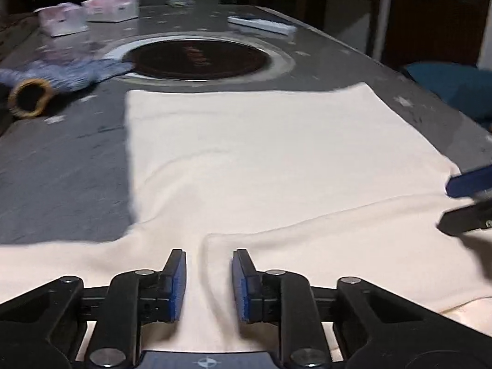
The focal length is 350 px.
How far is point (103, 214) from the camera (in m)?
0.215
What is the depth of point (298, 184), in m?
0.238
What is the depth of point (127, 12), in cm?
76.7
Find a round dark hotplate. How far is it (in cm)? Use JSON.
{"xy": [197, 64], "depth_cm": 48.9}
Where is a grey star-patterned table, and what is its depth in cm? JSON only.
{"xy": [21, 183], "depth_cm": 23.8}
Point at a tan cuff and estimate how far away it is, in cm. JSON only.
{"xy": [16, 100], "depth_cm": 31.5}
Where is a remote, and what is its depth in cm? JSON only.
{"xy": [262, 23], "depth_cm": 70.0}
